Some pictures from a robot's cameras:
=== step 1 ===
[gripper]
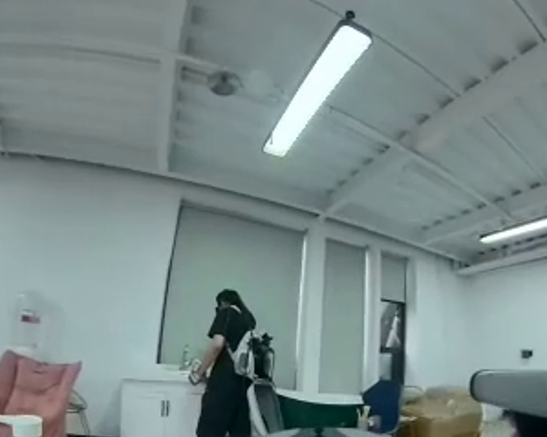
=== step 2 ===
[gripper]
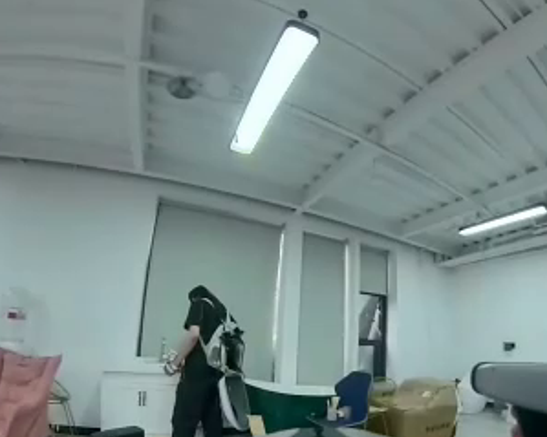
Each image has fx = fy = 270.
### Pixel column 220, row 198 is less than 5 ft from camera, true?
no

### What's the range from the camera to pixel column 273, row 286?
~11.1 ft

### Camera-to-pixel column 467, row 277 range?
~13.4 ft

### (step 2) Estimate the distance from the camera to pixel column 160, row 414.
~6.2 ft

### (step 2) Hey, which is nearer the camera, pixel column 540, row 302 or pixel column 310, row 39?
pixel column 310, row 39

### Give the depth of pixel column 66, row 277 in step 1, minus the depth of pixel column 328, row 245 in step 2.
-4.7 ft

